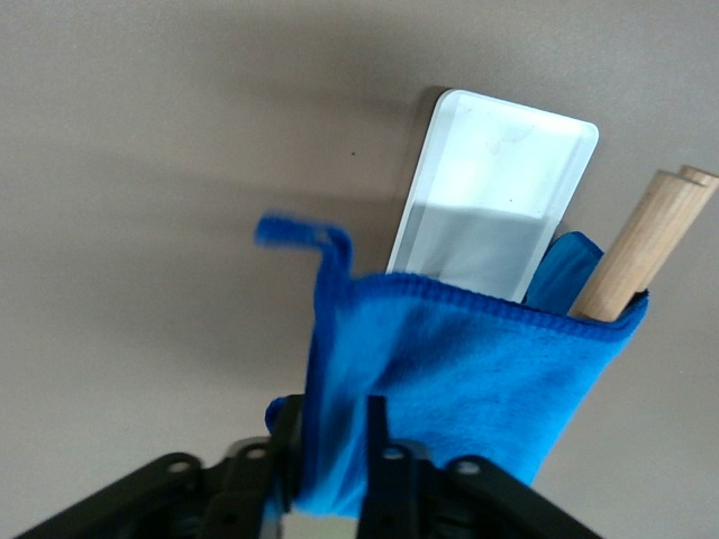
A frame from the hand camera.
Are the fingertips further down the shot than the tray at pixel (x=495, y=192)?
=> Yes.
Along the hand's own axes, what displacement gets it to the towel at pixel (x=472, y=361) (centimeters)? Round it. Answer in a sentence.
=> For the jaws to reach the towel at pixel (x=472, y=361), they need to travel 5 cm right, 3 cm up and 0 cm back.
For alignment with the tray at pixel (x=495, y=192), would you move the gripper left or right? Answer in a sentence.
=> Compared with the jaws, the tray at pixel (x=495, y=192) is off to the right.
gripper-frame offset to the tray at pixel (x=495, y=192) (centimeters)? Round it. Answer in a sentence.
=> The gripper should go 9 cm right, 10 cm up and 12 cm forward.
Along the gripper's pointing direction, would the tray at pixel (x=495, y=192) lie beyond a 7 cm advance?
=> yes
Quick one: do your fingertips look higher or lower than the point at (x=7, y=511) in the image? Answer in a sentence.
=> In the image, the fingertips appear higher than the point at (x=7, y=511).
